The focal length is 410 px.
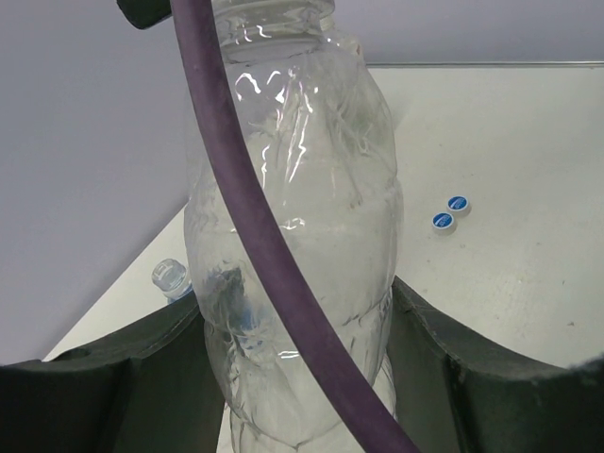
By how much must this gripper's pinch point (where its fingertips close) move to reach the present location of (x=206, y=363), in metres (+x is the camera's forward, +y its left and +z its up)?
(-0.040, 0.029, -0.018)

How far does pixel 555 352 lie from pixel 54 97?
2.335 feet

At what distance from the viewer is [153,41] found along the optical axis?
695 millimetres

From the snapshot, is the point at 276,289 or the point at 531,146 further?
the point at 531,146

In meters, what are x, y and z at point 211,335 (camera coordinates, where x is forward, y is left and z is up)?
(0.111, 0.024, -0.029)

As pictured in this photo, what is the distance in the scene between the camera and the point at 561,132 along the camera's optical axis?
0.566 metres

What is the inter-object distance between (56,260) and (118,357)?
0.679m

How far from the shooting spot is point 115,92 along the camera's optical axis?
66.5 centimetres

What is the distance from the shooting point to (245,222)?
74 mm

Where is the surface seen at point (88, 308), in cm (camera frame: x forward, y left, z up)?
(70.7, 36.0, -13.8)

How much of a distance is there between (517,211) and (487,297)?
0.438 ft

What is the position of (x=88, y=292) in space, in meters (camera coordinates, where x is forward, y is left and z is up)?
(0.702, 0.357, -0.110)

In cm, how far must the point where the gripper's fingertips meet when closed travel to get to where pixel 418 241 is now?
41.7

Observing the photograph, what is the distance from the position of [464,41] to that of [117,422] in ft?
2.990

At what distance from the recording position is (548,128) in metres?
0.581

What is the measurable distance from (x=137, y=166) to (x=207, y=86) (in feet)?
2.316

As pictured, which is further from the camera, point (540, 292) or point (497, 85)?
point (497, 85)

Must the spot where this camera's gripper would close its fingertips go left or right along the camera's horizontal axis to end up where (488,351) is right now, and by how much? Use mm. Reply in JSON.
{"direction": "right", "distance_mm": 32}

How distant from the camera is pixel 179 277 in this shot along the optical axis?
363 mm

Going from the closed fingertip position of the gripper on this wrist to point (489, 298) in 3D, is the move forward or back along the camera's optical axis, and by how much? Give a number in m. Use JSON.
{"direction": "forward", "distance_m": 0.298}

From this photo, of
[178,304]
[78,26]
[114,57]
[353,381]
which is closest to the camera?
[353,381]

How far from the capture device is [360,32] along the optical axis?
0.932 meters

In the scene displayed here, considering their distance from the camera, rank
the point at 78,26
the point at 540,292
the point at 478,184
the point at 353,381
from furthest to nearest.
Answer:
the point at 78,26, the point at 478,184, the point at 540,292, the point at 353,381

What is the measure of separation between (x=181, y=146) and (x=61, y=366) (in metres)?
0.763

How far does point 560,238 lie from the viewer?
46.2 centimetres

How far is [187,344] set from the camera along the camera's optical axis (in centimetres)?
9.4
